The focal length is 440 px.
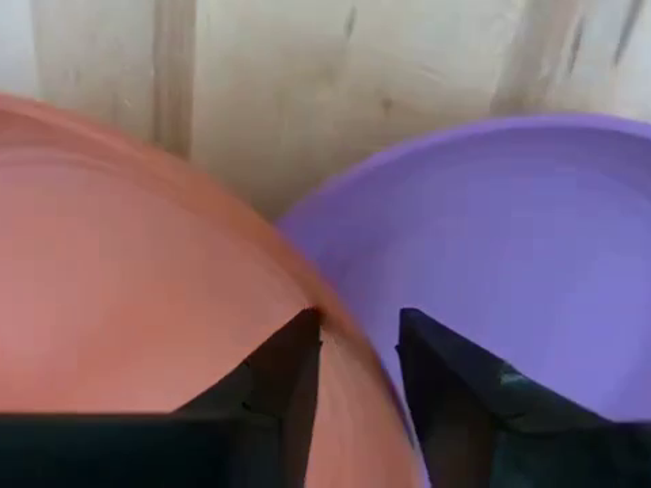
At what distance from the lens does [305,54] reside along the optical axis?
12.7 centimetres

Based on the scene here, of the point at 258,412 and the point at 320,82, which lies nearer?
the point at 258,412

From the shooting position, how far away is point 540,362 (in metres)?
0.15

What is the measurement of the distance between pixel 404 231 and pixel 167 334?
79 millimetres

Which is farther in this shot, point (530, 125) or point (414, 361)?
point (530, 125)

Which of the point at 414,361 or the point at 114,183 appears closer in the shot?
the point at 414,361

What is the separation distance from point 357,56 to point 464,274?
2.88 inches

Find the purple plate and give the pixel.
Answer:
(560, 244)

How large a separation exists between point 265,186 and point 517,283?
3.41 inches

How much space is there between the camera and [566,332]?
0.15 m

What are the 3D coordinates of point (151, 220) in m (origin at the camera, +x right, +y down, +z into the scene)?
(-0.049, -0.007, 0.121)

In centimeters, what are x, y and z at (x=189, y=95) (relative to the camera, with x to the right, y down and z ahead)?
(-4.1, -4.5, 13.1)

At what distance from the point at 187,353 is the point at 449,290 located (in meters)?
0.08

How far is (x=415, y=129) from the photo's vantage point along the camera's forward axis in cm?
13.8

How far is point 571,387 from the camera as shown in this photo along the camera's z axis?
15.5cm

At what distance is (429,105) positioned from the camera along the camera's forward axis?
0.14 meters

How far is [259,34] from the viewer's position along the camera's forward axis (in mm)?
124

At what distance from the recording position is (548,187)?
0.12 meters
